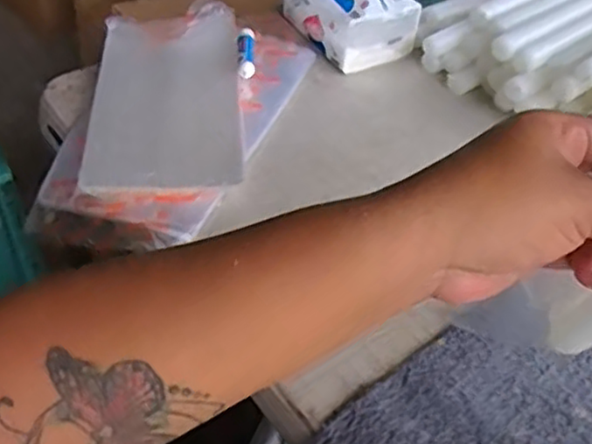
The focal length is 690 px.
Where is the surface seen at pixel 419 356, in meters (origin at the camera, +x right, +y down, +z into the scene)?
(0.082, 0.089, 0.464)

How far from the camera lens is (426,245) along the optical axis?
0.255 meters

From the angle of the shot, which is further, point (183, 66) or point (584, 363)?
point (183, 66)

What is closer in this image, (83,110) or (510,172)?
(510,172)

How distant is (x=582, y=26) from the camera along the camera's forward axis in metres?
0.666

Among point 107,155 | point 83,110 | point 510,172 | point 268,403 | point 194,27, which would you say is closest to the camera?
point 510,172

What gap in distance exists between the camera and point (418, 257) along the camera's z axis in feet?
0.845

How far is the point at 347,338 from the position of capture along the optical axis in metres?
0.286

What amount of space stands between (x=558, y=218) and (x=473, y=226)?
30 millimetres

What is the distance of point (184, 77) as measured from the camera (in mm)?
653

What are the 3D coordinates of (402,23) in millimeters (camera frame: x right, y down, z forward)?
(107, -200, 691)

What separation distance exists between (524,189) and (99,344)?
16.9cm

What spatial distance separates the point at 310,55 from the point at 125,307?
490 millimetres

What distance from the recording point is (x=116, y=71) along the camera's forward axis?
64.7 centimetres

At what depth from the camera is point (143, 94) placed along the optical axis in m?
0.633

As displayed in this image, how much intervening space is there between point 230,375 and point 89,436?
0.059m

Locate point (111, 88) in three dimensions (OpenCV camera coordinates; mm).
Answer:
(-172, -124, 631)

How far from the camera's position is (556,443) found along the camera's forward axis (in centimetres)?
43.1

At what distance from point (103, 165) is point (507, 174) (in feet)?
1.231

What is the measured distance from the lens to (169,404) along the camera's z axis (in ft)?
0.872

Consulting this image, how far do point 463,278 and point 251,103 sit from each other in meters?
0.400

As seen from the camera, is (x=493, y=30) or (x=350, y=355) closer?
(x=350, y=355)

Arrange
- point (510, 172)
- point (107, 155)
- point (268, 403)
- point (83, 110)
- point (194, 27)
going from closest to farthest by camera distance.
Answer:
point (510, 172) < point (268, 403) < point (107, 155) < point (83, 110) < point (194, 27)
